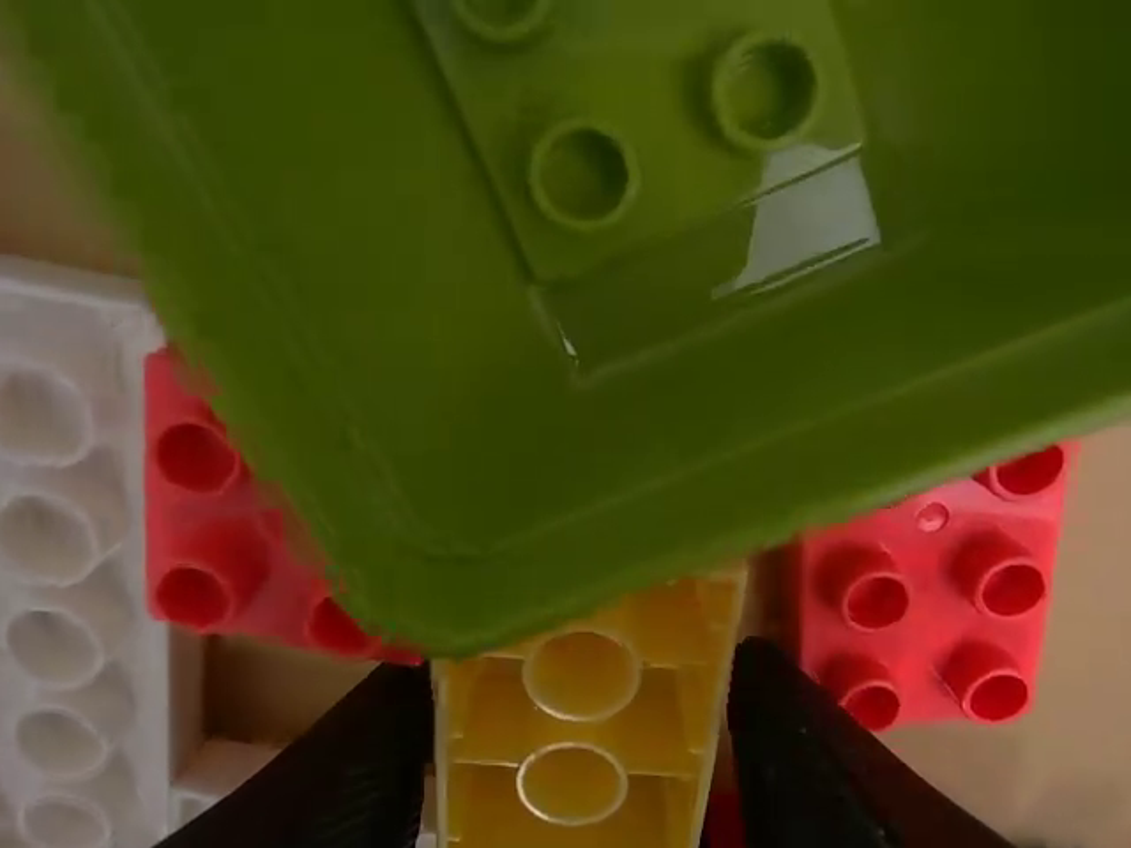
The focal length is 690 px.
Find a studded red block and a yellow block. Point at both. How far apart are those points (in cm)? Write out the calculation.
Studded red block: pixel (928, 610), depth: about 8.6 cm
Yellow block: pixel (578, 732), depth: about 7.4 cm
Difference across the image: about 4.5 cm
Depth difference = 8.6 - 7.4 = 1.2 cm
Distance = sqrt(difference across the image^2 + depth difference^2) = sqrt(4.5^2 + 1.2^2) = 4.7 cm
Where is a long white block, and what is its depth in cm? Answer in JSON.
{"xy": [62, 619], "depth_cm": 9.2}
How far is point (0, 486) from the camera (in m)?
0.08
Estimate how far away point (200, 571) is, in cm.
8.0
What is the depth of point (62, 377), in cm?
8.0
